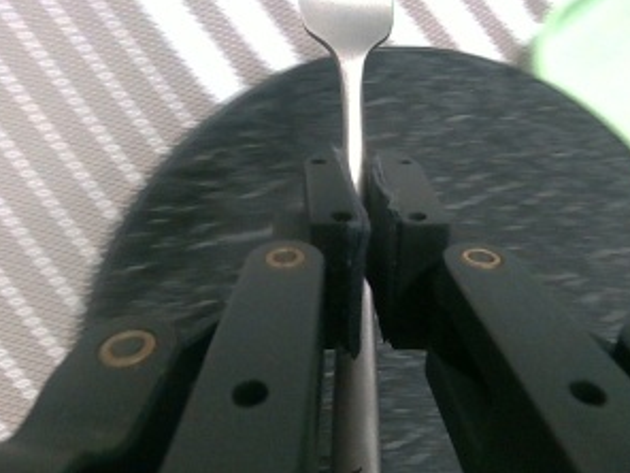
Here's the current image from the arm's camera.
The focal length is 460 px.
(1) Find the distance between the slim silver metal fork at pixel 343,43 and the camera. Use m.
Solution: 0.113
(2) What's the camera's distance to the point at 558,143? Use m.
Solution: 0.157
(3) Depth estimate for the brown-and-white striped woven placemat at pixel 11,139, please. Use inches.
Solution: 5.7
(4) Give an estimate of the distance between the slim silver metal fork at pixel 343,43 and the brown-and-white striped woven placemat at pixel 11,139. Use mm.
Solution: 109
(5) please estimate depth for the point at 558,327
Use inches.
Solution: 2.5
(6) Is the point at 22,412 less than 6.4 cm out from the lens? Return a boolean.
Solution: false
